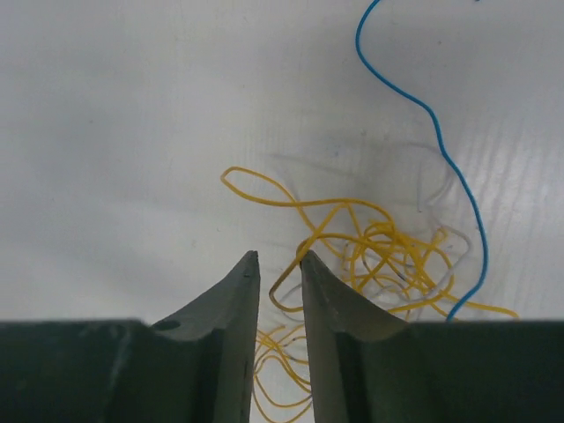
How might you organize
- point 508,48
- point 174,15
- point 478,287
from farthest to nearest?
point 174,15, point 478,287, point 508,48

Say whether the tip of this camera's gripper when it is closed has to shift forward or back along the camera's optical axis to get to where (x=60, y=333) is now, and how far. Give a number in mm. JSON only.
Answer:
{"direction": "back", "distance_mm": 115}

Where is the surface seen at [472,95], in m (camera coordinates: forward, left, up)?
(0.164, -0.091, 0.058)

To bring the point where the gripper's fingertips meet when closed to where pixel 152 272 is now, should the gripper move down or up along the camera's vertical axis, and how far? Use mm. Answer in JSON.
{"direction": "down", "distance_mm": 25}

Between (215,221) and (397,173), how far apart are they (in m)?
0.119

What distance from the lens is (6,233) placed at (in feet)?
1.036

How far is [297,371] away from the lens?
0.231 meters

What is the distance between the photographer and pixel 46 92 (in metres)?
0.262

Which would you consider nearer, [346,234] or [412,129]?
[412,129]

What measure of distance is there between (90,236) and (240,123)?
16.3cm

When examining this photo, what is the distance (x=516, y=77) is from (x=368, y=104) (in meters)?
0.067

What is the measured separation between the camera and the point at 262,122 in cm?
20.4

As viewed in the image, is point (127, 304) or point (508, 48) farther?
point (127, 304)

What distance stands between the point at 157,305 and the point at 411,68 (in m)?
0.235

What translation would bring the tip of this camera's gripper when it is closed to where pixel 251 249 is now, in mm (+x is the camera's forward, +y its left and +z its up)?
(75, 19, -4)

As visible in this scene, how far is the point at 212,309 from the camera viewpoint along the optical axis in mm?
86

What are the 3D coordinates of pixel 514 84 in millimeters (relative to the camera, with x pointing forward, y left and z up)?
(157, -107, 61)

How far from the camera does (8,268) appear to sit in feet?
1.070

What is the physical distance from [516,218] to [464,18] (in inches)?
3.87

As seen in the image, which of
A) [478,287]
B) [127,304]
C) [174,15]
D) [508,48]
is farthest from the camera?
[127,304]

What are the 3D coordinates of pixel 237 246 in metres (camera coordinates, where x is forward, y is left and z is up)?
(0.228, 0.030, -0.020)

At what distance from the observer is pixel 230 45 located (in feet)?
0.661

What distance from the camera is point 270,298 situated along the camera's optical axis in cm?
22.7

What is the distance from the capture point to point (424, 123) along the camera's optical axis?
6.83 inches

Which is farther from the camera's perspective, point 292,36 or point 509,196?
point 292,36

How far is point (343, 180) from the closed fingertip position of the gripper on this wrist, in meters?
0.068

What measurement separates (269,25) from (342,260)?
140mm
